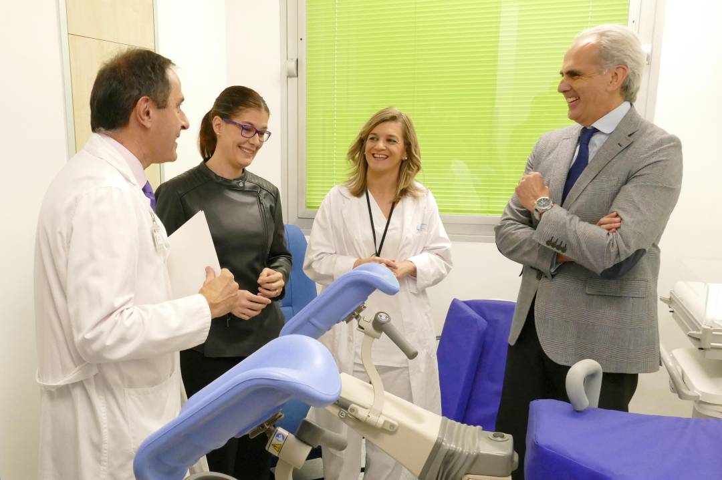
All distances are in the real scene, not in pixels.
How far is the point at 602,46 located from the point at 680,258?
1.59 meters

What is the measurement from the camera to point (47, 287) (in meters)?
1.15

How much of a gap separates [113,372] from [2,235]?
0.77 meters

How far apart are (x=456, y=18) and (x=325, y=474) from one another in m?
2.41

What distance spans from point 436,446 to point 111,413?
2.33 feet

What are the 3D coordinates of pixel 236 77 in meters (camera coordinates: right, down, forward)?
(-0.75, -0.98, 3.25)

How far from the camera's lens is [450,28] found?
3.00 meters

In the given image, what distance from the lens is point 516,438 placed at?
1.78m

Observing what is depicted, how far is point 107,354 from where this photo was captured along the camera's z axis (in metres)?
1.06

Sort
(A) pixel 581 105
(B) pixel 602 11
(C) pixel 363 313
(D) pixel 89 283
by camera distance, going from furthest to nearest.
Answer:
(B) pixel 602 11
(C) pixel 363 313
(A) pixel 581 105
(D) pixel 89 283

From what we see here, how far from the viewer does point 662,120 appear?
8.84ft

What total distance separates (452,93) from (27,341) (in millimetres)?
2372

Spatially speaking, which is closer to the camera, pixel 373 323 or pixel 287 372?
pixel 287 372

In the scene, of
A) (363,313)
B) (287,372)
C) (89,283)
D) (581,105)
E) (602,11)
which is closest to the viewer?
(287,372)

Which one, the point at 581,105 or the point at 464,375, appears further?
the point at 464,375

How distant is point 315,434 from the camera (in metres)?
0.87

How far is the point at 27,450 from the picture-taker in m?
1.75

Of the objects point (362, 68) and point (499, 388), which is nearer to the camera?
point (499, 388)

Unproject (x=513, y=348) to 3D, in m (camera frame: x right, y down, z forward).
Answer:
(0.50, 0.36, 1.79)

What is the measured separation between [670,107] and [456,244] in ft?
4.12

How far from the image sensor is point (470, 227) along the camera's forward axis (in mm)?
3098

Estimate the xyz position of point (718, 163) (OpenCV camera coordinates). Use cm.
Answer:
(173, -37, 262)

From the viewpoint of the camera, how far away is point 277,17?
3.17m
